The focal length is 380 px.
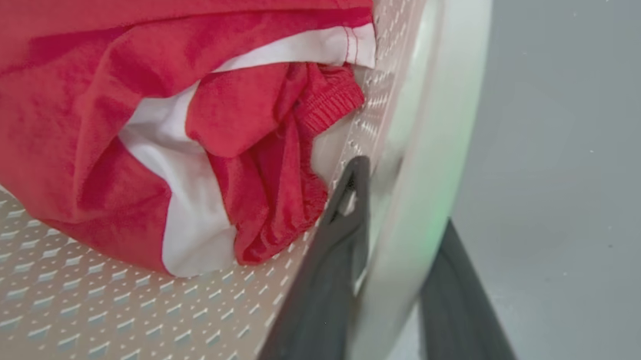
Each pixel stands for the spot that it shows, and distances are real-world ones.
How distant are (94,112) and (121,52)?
0.091ft

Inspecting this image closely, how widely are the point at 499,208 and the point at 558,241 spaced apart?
51mm

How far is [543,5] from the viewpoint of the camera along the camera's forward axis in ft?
0.835

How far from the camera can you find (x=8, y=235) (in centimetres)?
19.8

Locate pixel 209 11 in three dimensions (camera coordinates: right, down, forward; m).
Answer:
(-0.050, -0.075, 0.170)

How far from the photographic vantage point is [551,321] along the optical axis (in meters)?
0.273

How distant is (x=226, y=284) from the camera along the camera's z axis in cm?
19.8

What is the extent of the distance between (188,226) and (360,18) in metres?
0.130

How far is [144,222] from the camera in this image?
0.186 meters

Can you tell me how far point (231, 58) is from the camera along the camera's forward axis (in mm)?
179

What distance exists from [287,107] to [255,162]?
0.032 metres

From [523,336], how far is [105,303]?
10.64 inches

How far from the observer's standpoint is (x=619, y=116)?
25.3cm

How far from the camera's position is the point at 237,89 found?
17.9 centimetres

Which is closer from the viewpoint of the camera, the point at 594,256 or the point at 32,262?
the point at 32,262

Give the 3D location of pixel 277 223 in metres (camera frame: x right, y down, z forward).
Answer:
(-0.021, 0.021, 0.195)

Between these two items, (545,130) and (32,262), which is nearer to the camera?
(32,262)

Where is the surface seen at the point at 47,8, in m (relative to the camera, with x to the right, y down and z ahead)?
(-0.116, -0.073, 0.167)

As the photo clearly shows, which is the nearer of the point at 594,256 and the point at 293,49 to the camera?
the point at 293,49

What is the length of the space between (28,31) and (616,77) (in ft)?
1.172

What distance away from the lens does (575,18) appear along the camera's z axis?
0.252m
